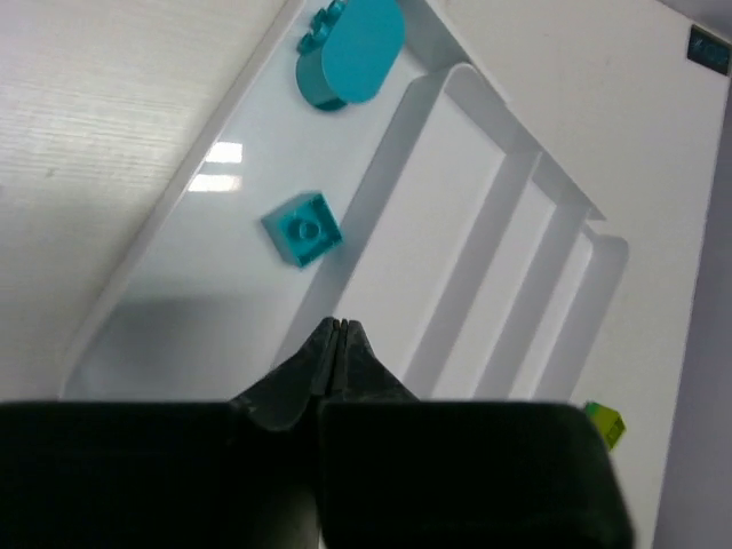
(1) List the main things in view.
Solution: White divided tray, two teal toy bricks, green block, dark gripper, tabletop
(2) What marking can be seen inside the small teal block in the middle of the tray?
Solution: A round, ring-shaped tube is visible inside the block.
(3) How far is pixel [72, 370] from me, looking through this camera?
Solution: It's roughly 21.1 cm from the lens.
(4) Say the depth of the small cyan lego at [303, 229].
Solution: Estimated at 24.7 cm.
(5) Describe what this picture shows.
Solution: A dark gripper is positioned over a white compartmented tray holding two teal toy bricks, with a small green block on the table beside it.
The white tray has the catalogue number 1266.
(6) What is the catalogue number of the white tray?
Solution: The white tray's catalogue number is 1266.
(7) How far back from the lens is the larger rounded cyan lego at [348, 52]?
Solution: 22.6 cm from the camera.
